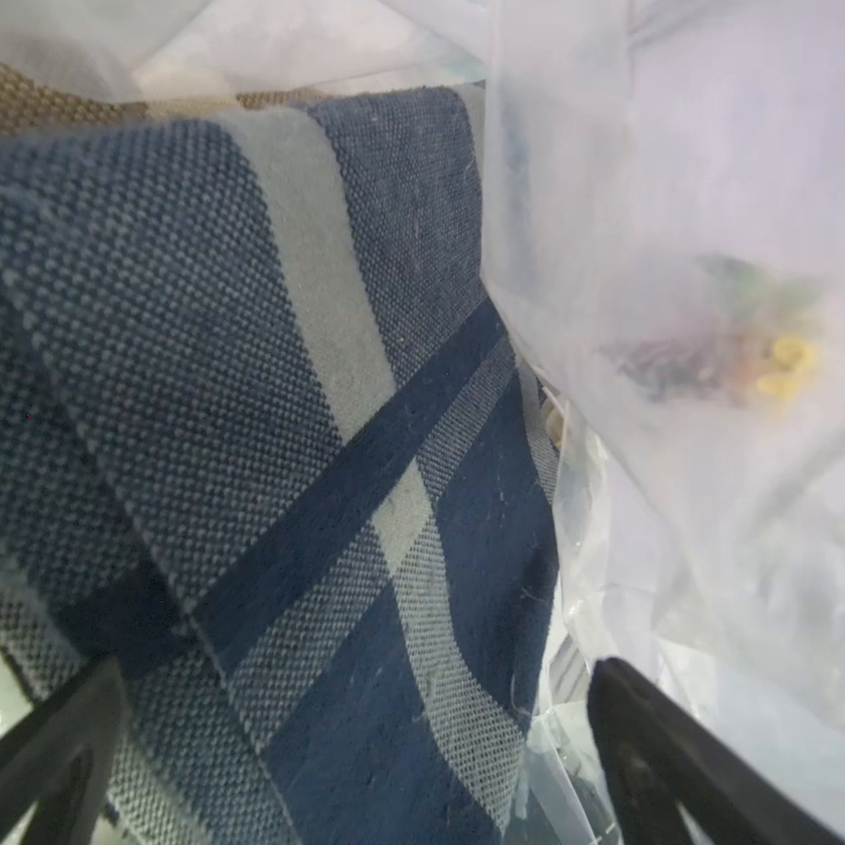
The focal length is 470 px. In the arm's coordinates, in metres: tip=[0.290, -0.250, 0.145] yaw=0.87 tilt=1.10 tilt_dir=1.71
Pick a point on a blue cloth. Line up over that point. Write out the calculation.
Blue cloth: pixel (184, 391)
Where the gripper would land: (272, 664)
Error right in the image ~ -0.032 m
Error up in the image ~ 0.054 m
Image right, in the arm's axes = (cos(yaw), sin(yaw)) = (cos(0.87), sin(0.87)) = (0.645, 0.764)
Image up, in the arm's axes = (-sin(yaw), cos(yaw)) = (-0.764, 0.645)
Move = error right * image right + error up * image up = -0.032 * (0.645, 0.764) + 0.054 * (-0.764, 0.645) = (-0.062, 0.010) m
Goal = tip + move = (0.290, -0.250) + (-0.062, 0.010) = (0.228, -0.240) m
Length of the move = sqrt((-0.062)**2 + 0.010**2) = 0.063 m
Lined up before moving (within 0.02 m)? 0.063 >= 0.02, so no
